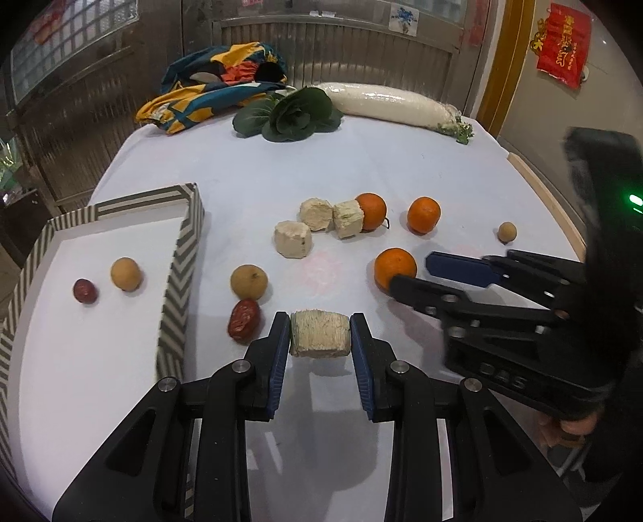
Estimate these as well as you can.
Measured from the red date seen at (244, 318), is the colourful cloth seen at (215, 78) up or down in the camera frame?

Up.

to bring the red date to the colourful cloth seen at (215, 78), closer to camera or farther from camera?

Farther.

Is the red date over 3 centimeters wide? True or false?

False.

